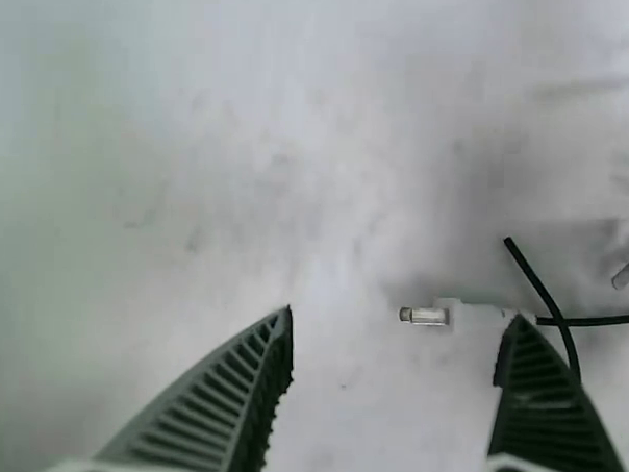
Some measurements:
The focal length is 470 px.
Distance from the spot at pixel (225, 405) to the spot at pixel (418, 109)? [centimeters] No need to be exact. 15 centimeters
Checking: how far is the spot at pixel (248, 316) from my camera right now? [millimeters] I'd estimate 194 millimeters.
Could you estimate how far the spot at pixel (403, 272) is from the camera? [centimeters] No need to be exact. Somewhere near 19 centimeters.
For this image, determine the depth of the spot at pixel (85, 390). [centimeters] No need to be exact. Looks like 19 centimeters.
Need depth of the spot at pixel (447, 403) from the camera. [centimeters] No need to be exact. About 19 centimeters from the camera.
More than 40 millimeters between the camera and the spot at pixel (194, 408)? yes
